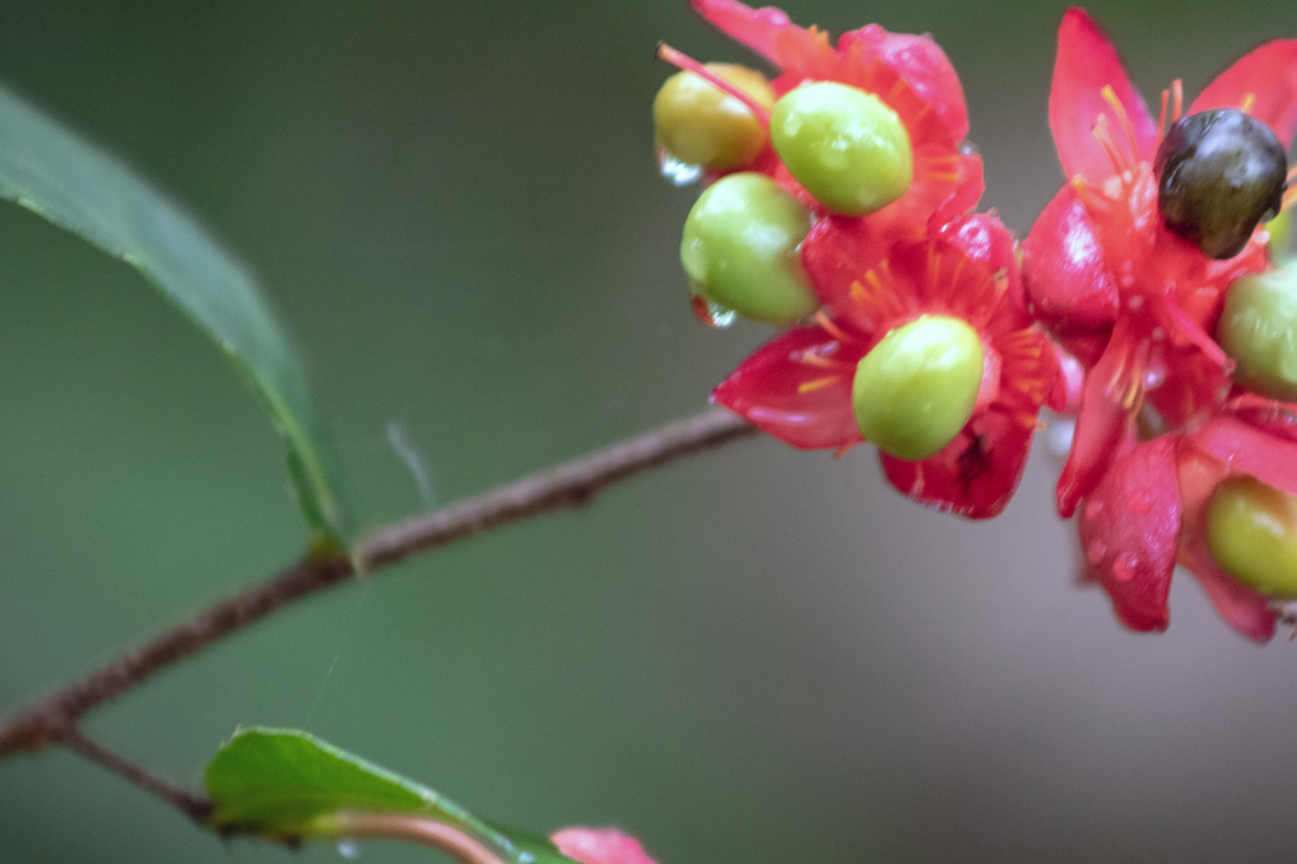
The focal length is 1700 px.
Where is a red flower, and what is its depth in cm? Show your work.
Location: (1130, 247)
Edges: (1068, 515), (1167, 94)
Size in pixels = √((1167 - 1068)² + (515 - 94)²) = 432 px
Real size ≈ 2.4 cm
Distance = focal length × real size / size in pixels = 1700 × 2.4 / 432 = 9.4 cm
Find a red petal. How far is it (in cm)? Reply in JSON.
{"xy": [1134, 534], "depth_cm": 9.1}
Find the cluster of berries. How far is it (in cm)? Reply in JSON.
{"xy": [1046, 317], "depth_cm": 9.1}
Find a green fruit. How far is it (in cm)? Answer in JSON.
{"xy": [748, 249], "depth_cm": 9.1}
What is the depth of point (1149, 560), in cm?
9.1
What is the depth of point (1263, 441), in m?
0.09
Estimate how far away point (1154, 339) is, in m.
0.10
